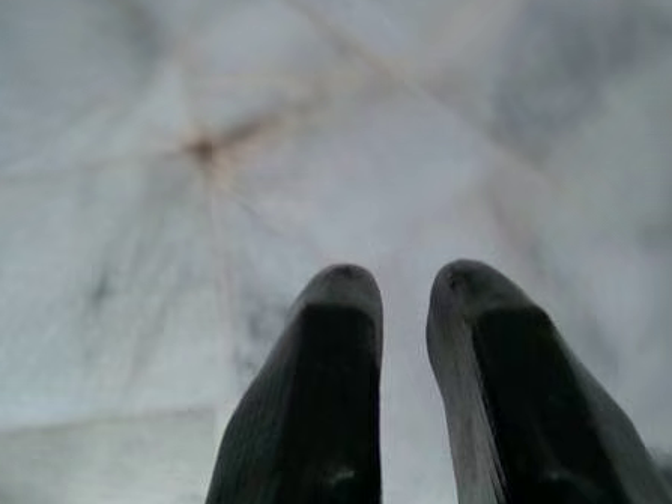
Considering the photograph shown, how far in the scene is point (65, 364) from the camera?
79.2 centimetres

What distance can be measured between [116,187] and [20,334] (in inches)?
9.02

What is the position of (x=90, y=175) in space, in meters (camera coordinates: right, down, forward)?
(-0.332, -0.104, 0.836)

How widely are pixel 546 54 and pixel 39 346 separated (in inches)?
29.92

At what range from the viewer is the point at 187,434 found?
0.741 meters

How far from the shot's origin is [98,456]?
0.760 m

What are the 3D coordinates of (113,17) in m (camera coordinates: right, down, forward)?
(-0.314, -0.331, 0.866)

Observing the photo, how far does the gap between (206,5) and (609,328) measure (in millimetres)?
676

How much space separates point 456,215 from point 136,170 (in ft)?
1.401

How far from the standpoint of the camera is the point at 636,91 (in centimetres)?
77.4

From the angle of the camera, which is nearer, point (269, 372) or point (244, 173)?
point (269, 372)

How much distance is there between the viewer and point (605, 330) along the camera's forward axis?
0.704 metres

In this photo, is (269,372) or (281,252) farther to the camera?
(281,252)

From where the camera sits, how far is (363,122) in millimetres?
788

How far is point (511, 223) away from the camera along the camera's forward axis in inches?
29.12

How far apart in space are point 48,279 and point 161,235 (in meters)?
0.166

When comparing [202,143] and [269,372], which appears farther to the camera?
[202,143]

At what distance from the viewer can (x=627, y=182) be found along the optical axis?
0.764 meters

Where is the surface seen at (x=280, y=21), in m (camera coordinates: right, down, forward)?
(-0.076, -0.313, 0.828)

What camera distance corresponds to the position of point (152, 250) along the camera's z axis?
0.797 metres

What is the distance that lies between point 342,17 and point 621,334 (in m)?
0.540
